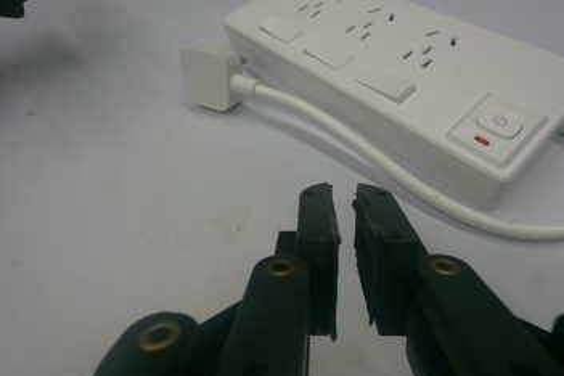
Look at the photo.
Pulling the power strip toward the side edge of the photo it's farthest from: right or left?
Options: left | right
left
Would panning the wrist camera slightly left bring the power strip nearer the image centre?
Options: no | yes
no
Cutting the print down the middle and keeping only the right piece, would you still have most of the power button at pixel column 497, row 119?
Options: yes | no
yes
